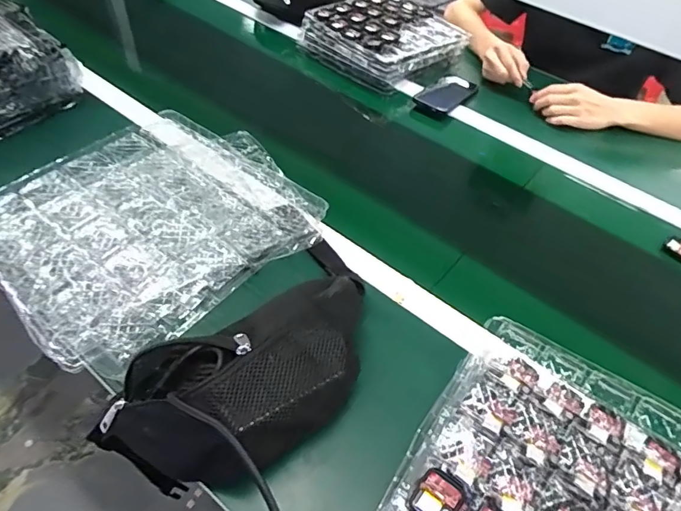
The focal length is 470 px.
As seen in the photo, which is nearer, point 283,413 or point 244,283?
point 283,413

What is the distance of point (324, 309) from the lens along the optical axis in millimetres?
484

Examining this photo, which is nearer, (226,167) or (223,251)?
(223,251)

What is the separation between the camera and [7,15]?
0.741 metres

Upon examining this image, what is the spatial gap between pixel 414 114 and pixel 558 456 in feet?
2.287

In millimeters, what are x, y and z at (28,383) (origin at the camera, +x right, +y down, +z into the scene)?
(-760, 312, 1193)

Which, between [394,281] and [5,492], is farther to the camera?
[5,492]

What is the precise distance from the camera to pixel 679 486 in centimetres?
40.9

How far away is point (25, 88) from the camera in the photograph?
72.0 cm

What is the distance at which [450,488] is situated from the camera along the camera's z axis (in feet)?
1.301

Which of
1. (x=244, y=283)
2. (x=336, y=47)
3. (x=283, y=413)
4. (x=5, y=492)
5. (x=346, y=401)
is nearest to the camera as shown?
(x=283, y=413)

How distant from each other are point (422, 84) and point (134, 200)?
0.625 meters

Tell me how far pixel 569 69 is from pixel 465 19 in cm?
30.4

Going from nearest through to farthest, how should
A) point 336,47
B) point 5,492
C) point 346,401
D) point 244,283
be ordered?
point 346,401 < point 244,283 < point 336,47 < point 5,492

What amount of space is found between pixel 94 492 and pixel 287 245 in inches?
33.59

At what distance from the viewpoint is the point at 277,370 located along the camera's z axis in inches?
17.28

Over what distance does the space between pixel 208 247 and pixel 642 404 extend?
0.498m

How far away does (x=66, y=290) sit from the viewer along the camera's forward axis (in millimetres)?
541

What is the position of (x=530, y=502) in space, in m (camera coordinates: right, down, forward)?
(0.166, 0.216, 0.403)

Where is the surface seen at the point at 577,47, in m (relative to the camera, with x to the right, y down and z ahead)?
(0.575, -0.506, 1.116)

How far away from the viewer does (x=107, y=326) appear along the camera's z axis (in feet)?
1.687

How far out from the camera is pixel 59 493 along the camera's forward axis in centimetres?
106.1

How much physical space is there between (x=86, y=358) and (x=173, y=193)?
23.3 centimetres
